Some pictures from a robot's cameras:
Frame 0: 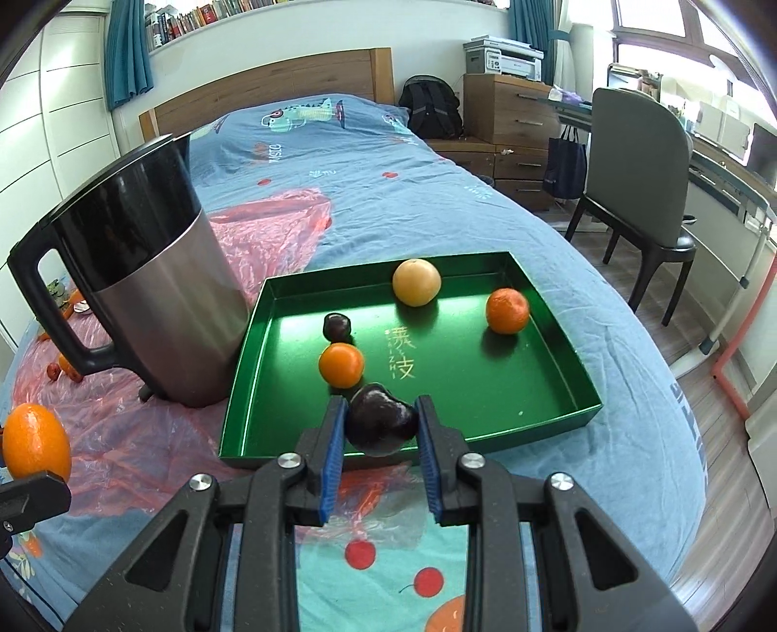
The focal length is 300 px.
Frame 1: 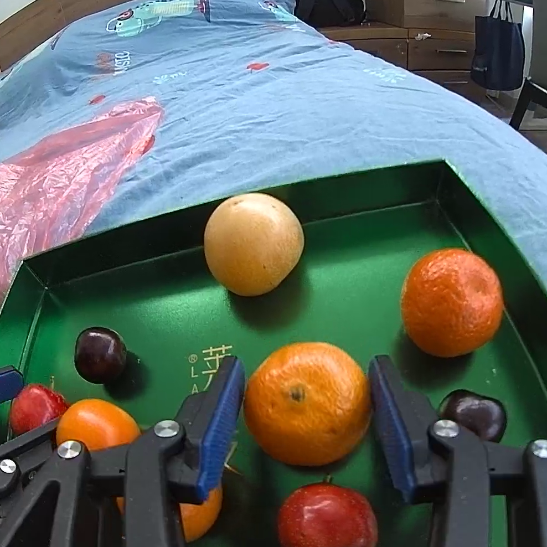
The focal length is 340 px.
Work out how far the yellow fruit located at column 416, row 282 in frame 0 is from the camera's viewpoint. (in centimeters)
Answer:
Somewhere near 30.1 centimeters.
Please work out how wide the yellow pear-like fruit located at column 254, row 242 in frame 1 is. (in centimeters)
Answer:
It's about 4.9 centimeters across.
